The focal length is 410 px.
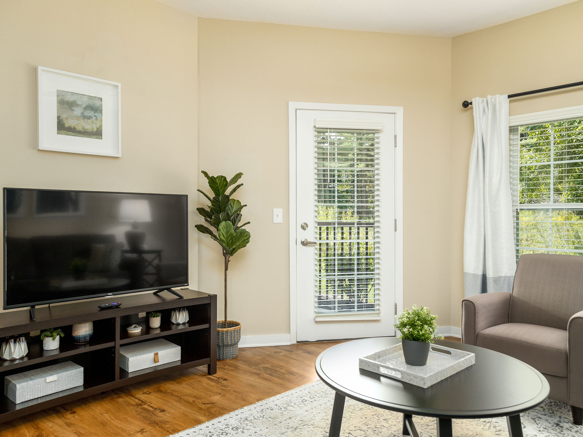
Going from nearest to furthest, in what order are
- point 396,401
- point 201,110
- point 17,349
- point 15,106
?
1. point 396,401
2. point 17,349
3. point 15,106
4. point 201,110

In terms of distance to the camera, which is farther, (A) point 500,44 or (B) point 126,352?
(A) point 500,44

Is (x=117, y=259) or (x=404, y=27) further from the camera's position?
(x=404, y=27)

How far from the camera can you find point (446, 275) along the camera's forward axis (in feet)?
12.8

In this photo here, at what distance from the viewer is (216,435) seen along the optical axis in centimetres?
201

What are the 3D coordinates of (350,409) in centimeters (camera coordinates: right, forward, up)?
(33, 228, -106)

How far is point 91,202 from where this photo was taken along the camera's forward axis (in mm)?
2481

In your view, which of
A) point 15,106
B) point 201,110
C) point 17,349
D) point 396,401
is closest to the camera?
point 396,401

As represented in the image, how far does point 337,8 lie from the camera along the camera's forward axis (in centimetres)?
328

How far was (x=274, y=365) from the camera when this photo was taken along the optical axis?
302 centimetres

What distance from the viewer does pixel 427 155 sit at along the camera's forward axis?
12.6 feet

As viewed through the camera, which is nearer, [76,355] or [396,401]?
[396,401]

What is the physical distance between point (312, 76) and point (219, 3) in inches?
37.4

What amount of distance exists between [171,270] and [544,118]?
10.4ft

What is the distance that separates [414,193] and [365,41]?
1462mm

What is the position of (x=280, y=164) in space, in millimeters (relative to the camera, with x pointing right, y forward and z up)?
(-93, 3553, 467)

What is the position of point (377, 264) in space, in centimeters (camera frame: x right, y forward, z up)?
(77, 368, -42)

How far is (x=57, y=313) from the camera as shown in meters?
2.31

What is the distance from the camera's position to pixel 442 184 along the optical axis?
3883 mm

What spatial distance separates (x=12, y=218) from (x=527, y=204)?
371 cm

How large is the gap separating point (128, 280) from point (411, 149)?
2.66m

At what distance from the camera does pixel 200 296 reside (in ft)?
9.27

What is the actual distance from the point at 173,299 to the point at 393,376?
1624mm
